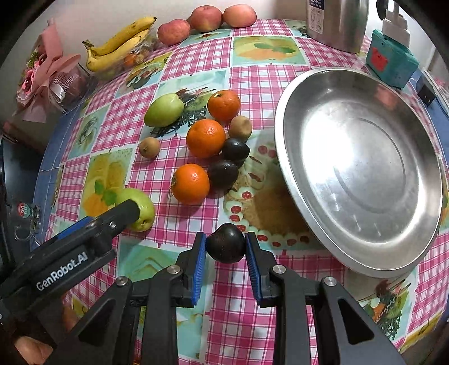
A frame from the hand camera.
Query: In this image, is the dark plum narrower than 1.1 cm?
Result: Nope.
Query: Find the distance between the dark plum located at (225, 243) and the steel plate located at (362, 247). (Unit: centimeters) Roughly is fine.
Result: A string stretched from the dark plum to the steel plate would measure 13 cm.
